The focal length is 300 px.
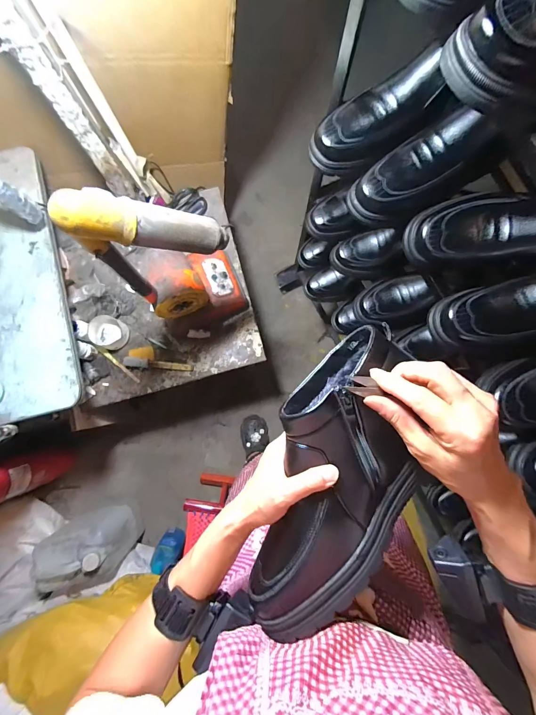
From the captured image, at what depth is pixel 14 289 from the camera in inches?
28.27

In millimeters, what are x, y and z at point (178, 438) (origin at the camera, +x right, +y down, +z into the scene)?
(-372, 337, 1249)

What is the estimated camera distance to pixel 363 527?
0.894ft

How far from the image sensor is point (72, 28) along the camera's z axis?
534mm

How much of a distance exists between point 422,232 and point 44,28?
694mm

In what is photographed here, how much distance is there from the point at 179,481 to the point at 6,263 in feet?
3.067

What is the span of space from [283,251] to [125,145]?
0.715 metres

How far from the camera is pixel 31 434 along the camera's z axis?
1116 mm

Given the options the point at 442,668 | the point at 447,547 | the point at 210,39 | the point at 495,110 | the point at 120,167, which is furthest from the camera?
the point at 120,167

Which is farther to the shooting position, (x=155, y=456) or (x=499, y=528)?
(x=155, y=456)

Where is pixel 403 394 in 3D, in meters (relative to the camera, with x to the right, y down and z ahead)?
(0.104, 0.028, 0.231)

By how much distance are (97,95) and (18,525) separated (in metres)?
1.335

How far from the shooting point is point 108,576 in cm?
95.2

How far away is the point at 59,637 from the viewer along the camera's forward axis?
0.737m

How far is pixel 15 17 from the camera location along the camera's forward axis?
45.0cm

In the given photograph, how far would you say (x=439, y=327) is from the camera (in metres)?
0.451

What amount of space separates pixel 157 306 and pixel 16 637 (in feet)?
2.935

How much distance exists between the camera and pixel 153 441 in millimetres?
1245

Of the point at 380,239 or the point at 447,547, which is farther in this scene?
the point at 380,239

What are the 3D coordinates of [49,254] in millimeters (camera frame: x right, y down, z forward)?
(-533, -252, 735)

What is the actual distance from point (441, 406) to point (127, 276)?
55.3cm

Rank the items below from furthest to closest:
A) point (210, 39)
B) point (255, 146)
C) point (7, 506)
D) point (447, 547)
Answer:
point (255, 146), point (7, 506), point (210, 39), point (447, 547)

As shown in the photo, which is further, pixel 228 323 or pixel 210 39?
pixel 228 323
